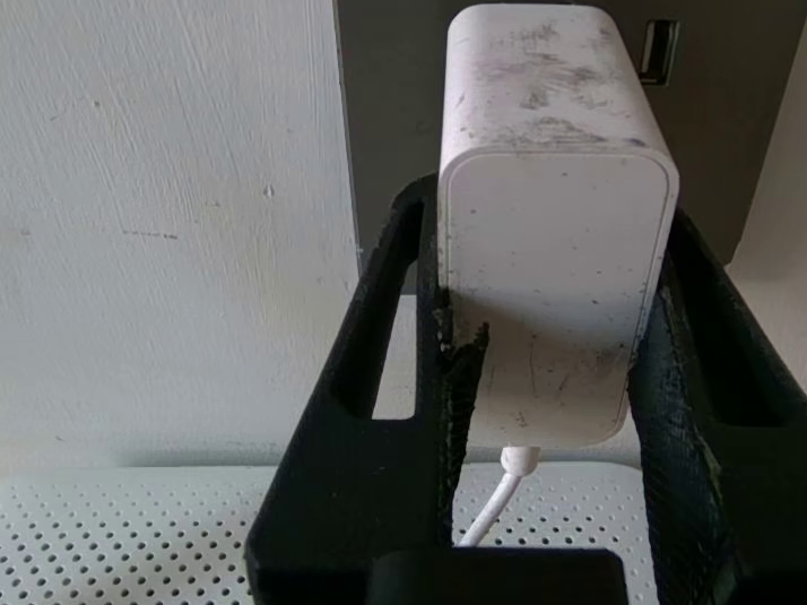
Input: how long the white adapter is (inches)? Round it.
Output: Around 3 inches
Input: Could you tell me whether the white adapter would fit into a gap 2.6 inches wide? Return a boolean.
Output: True
